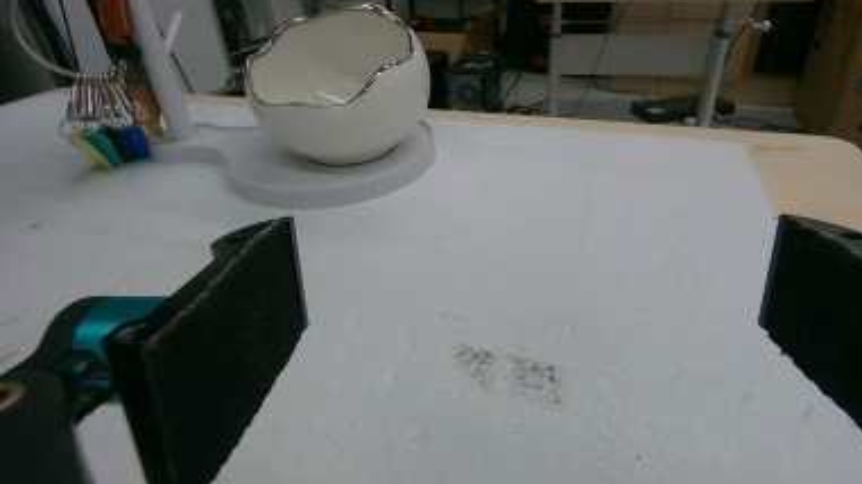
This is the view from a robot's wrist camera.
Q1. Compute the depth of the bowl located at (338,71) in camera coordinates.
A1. 415 millimetres

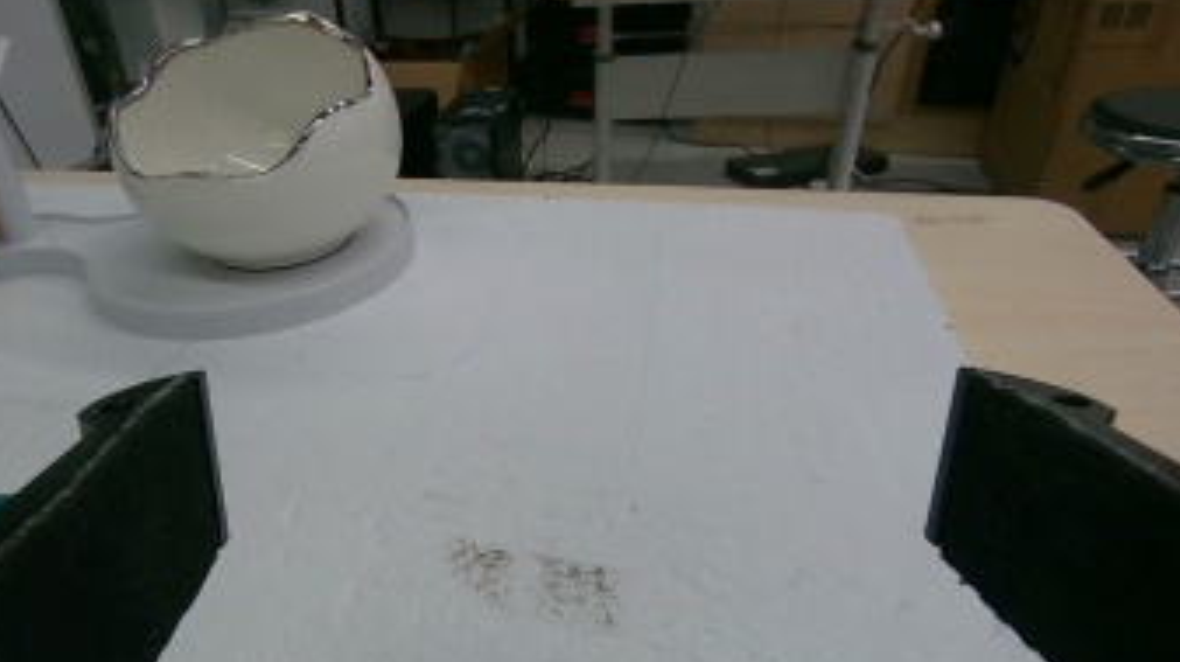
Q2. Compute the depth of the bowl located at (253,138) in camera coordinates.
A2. 411 millimetres

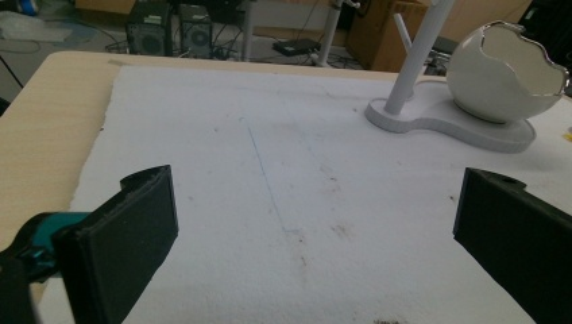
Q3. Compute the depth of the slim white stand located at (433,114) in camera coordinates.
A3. 369 millimetres

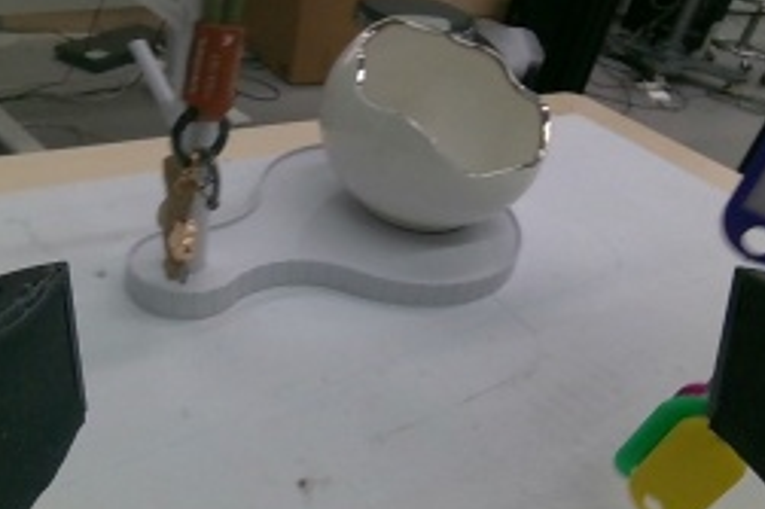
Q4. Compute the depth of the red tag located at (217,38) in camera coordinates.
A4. 250 millimetres

